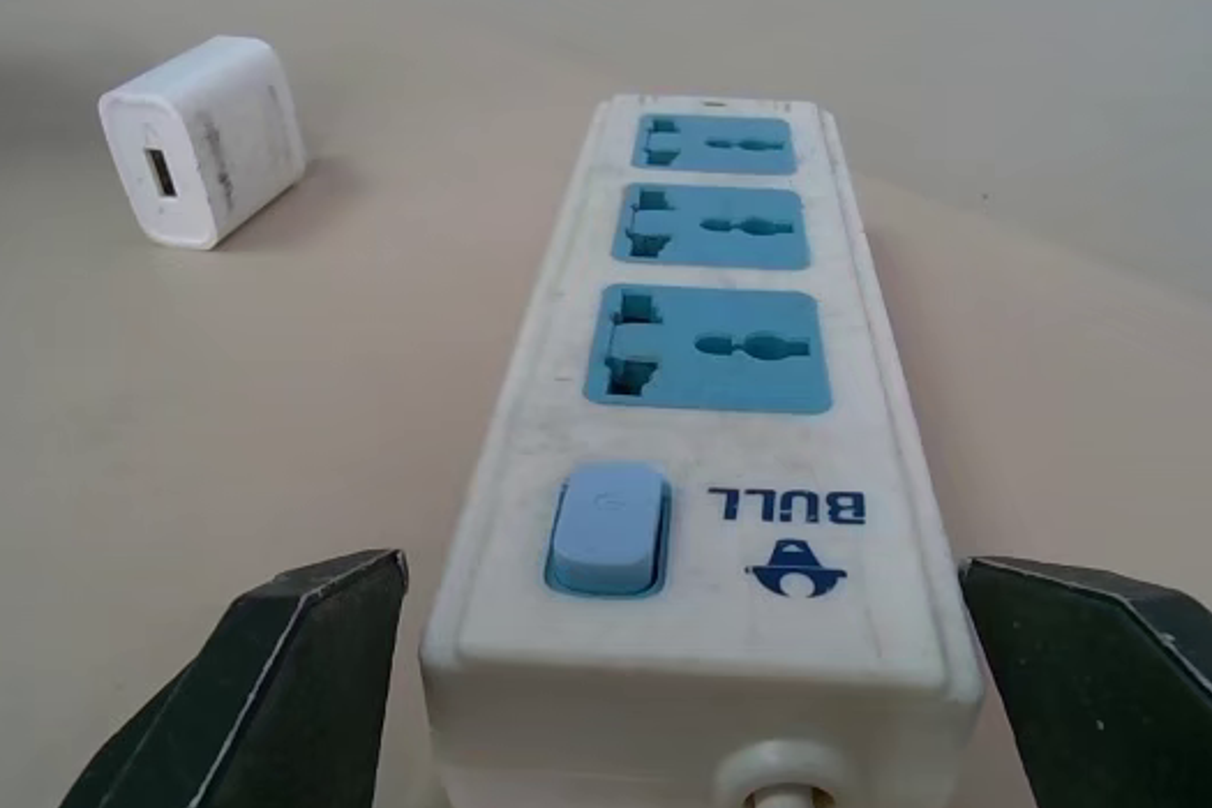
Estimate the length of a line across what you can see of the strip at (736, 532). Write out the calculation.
Physical size ≈ 5.6 cm
Edges: (483, 450), (964, 606)
Size in pixels = sqrt((964 - 483)^2 + (606 - 450)^2) = 506 px
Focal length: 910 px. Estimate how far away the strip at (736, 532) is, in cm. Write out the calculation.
Depth = focal length * physical size / size in pixels = 910 * 5.6 / 506 = 10.1 cm
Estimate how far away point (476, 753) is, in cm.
10.1
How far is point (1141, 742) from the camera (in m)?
0.071
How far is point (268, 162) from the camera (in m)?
0.241
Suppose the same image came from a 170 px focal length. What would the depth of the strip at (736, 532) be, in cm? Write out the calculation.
Depth = focal length * physical size / size in pixels = 170 * 5.6 / 506 = 1.9 cm
